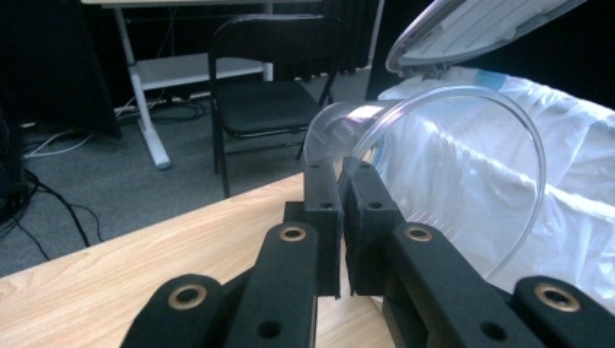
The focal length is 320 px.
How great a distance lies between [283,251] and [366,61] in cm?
291.2

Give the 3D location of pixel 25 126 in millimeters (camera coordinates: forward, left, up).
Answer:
(1713, 1548, 261)

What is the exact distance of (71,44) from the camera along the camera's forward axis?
3.958 ft

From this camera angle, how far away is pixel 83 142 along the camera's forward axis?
5.412 ft

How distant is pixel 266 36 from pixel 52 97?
1.17 metres

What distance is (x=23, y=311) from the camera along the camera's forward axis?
0.34 metres

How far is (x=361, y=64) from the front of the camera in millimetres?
2742

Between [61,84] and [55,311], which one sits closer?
[55,311]

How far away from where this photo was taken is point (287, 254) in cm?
6.6

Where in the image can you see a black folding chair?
(269,80)

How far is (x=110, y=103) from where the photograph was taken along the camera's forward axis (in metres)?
1.39

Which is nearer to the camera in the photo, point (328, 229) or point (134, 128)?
point (328, 229)

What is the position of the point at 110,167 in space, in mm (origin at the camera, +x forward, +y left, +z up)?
(1511, 950, 34)

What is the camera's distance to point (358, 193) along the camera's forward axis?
0.290ft

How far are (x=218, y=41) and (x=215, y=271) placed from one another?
0.65 m

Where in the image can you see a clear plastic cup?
(448, 167)

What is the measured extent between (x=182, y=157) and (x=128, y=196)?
1.114 feet

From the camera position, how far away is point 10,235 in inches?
46.03

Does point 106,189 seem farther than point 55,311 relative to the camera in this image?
Yes
